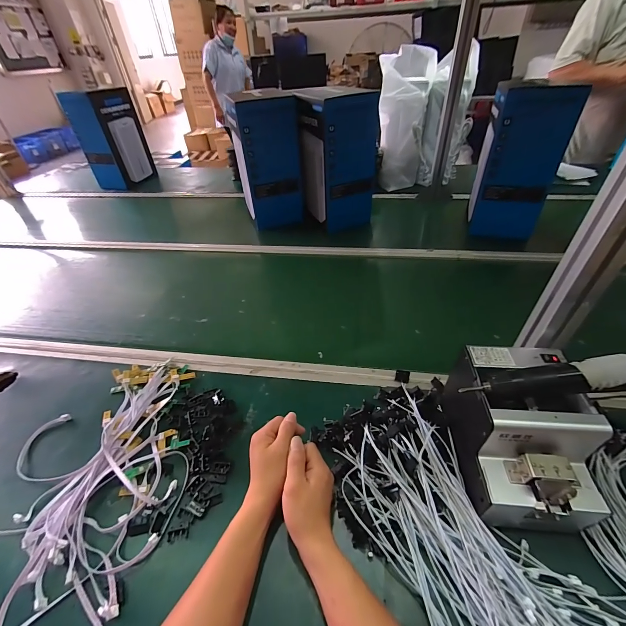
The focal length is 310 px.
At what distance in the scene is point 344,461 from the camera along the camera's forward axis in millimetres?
436

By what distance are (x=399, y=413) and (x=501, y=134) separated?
75.9 cm

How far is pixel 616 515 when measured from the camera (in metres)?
0.385

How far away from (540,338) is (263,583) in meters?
0.477

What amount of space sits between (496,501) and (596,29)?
1.735m

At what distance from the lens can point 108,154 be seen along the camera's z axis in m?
1.343

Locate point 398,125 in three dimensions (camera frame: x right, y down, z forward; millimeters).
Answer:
(314, -684, 1116)

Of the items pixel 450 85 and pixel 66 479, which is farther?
pixel 450 85

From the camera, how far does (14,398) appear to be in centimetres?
56.9

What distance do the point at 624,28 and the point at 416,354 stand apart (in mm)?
1591

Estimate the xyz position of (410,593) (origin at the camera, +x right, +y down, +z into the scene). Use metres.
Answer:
(0.110, 0.314, 0.343)

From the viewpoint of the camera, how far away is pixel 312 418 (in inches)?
19.73

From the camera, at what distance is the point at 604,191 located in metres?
0.324

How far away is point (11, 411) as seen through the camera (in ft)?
1.779

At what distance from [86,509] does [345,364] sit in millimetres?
447

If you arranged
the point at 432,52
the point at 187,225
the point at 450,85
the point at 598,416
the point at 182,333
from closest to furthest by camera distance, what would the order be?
the point at 598,416
the point at 182,333
the point at 450,85
the point at 432,52
the point at 187,225

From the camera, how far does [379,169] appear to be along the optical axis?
4.083 feet

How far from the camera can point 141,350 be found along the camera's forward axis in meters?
0.649

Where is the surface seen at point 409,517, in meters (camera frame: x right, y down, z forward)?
(0.117, 0.248, 0.372)

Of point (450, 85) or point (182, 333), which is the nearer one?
point (182, 333)

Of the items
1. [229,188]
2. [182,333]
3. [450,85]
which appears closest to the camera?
[182,333]

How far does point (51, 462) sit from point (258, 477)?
36.0 cm

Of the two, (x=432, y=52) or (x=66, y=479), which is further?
(x=432, y=52)
